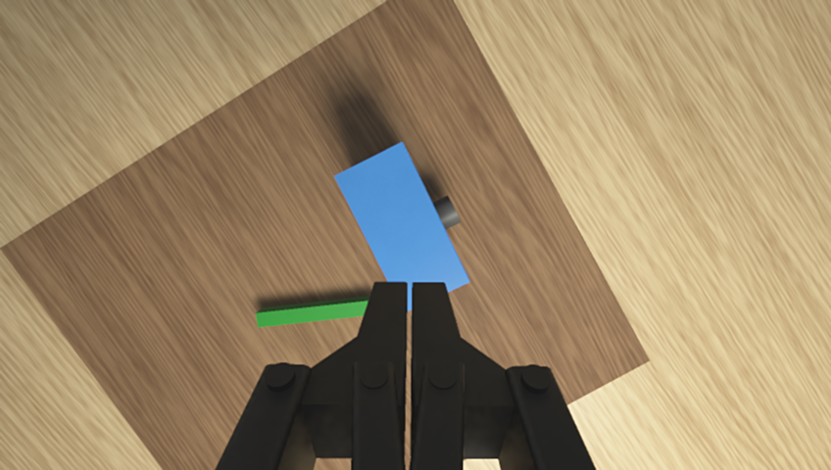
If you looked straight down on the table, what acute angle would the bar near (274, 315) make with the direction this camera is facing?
82 deg
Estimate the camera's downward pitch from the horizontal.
83 deg
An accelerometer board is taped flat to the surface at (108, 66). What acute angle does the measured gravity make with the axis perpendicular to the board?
0 deg
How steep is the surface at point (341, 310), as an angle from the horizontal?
0 deg
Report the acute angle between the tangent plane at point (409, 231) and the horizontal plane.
0 deg
